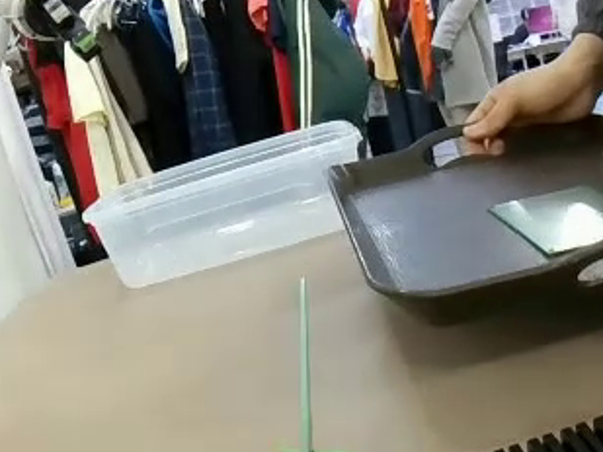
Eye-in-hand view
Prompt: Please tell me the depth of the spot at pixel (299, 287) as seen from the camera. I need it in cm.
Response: ~63.5 centimeters

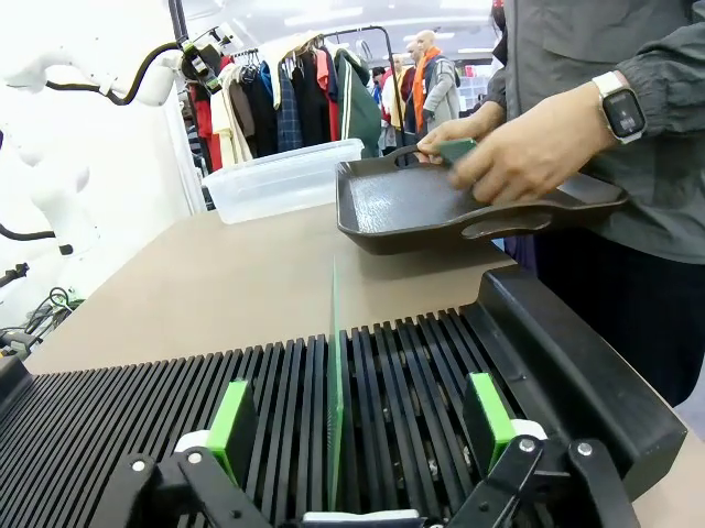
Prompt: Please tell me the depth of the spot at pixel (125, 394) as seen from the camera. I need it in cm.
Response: ~24.6 centimeters

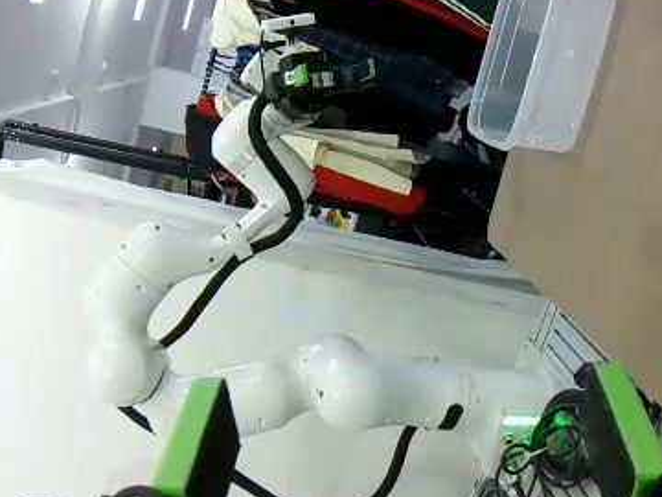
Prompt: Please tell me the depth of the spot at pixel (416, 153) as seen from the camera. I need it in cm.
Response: ~215.9 centimeters

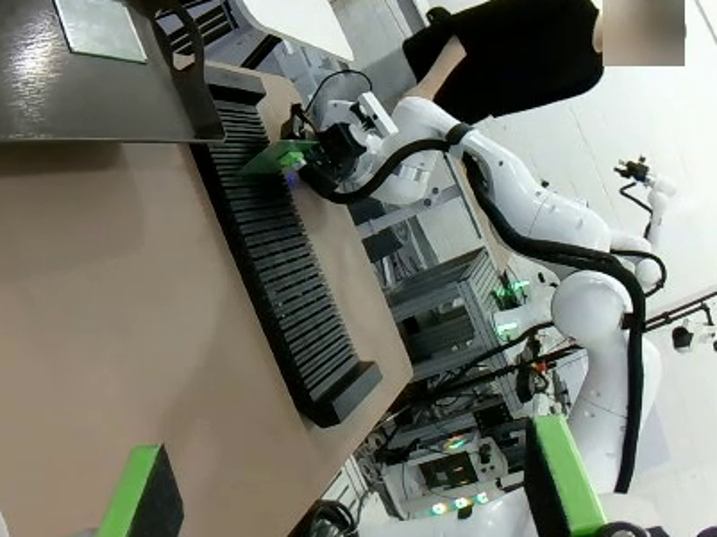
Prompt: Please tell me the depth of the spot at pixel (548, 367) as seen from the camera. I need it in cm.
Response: ~263.9 centimeters

